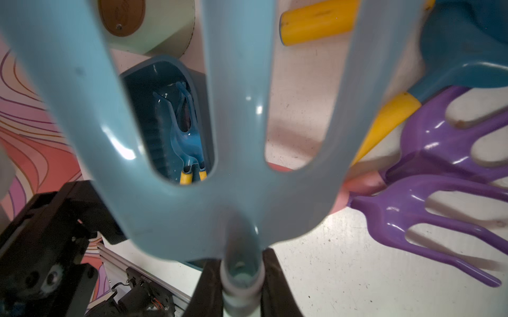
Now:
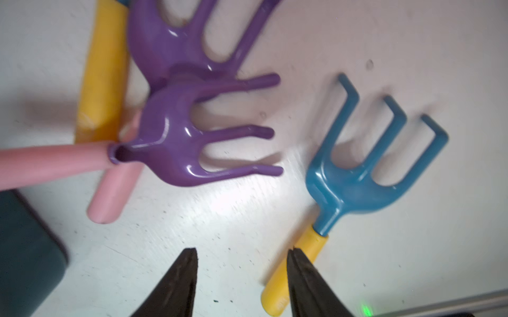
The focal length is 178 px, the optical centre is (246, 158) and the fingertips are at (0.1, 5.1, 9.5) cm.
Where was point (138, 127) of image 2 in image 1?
[372, 187]
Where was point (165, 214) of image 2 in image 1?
[328, 242]
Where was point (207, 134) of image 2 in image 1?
[425, 215]
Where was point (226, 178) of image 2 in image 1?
[417, 253]
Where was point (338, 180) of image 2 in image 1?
out of view
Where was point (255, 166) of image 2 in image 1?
[457, 259]
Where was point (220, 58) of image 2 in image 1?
[480, 161]
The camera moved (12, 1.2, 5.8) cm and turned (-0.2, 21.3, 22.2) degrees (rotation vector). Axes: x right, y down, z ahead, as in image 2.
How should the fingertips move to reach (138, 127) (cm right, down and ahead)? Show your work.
Same point in image 1: (372, 187)
Lens distortion: small
Without the rotation = (372, 187) rotated by (0.2, -21.3, -22.2) degrees = (293, 151)
Parallax in x = 293 - 138 = 155 px
Pixels from centre = 293 - 246 = 47 px
Depth = (focal length * move right - pixels from centre * move ahead) / parallax = (178 * 12 - 47 * 5.8) / 155 = (2136 - 272.6) / 155 = 1863.4 / 155 = 12.0 cm
Right of the camera = (x - centre x) * depth / focal length = (138 - 246) * 12.0 / 178 = -7.3 cm
Down from the camera = (y - centre y) * depth / focal length = (127 - 158) * 12.0 / 178 = -2.1 cm
Offset = (right, down, depth) - fingertips = (-7.3, -2.1, 12.0) - (0.1, 5.1, 9.5) = (-7.4, -7.2, 2.5) cm
Between the fingers? no
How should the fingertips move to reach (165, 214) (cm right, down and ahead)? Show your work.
Same point in image 1: (328, 242)
Lens distortion: small
Without the rotation = (328, 242) rotated by (0.2, -21.3, -22.2) degrees = (280, 211)
Parallax in x = 280 - 165 = 115 px
Pixels from centre = 280 - 246 = 34 px
Depth = (focal length * move right - pixels from centre * move ahead) / parallax = (178 * 12 - 34 * 5.8) / 115 = (2136 - 197.2) / 115 = 1938.8 / 115 = 16.9 cm
Right of the camera ~ -7.7 cm
Down from the camera ~ 5.0 cm
Offset = (right, down, depth) - fingertips = (-7.7, 5.0, 16.9) - (0.1, 5.1, 9.5) = (-7.8, -0.1, 7.4) cm
Between the fingers? no
